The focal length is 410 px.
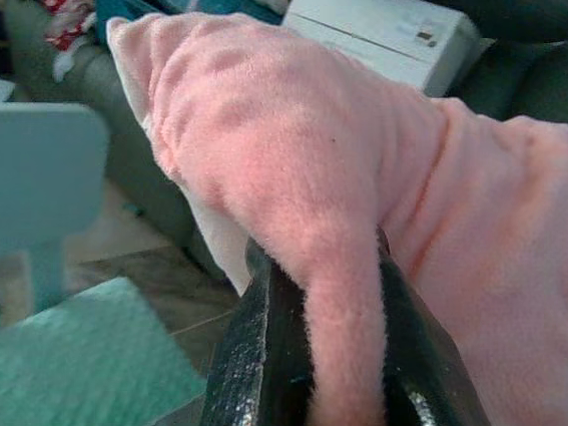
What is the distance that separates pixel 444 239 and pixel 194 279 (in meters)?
0.96

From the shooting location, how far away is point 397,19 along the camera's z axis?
2.441ft

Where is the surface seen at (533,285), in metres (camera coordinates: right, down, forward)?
(0.059, 0.017, 0.095)

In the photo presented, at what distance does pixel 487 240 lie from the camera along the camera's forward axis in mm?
103

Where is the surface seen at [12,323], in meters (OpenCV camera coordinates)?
(-0.333, 0.135, 0.503)

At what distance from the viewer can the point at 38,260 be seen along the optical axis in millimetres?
488

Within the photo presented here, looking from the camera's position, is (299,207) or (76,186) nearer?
(299,207)

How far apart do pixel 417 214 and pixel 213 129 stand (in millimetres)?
57

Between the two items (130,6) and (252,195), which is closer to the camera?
(252,195)

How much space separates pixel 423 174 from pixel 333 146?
5.1cm

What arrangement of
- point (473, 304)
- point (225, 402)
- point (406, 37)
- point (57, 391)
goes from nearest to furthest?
1. point (225, 402)
2. point (473, 304)
3. point (57, 391)
4. point (406, 37)

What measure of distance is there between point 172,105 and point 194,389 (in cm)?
47.4

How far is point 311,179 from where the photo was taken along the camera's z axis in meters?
0.07

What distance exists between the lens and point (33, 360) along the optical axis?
1.520 feet

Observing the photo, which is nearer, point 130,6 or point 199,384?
point 199,384

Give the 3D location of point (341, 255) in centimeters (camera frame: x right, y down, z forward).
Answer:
(0.9, 0.6, 6.0)

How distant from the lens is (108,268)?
3.134 ft

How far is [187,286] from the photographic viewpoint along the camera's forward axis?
3.257 feet

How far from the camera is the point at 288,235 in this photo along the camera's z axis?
6.3 cm

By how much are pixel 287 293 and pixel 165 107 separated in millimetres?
83

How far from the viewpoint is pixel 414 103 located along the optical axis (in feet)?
0.41

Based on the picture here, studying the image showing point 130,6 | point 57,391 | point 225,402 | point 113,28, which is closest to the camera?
point 225,402
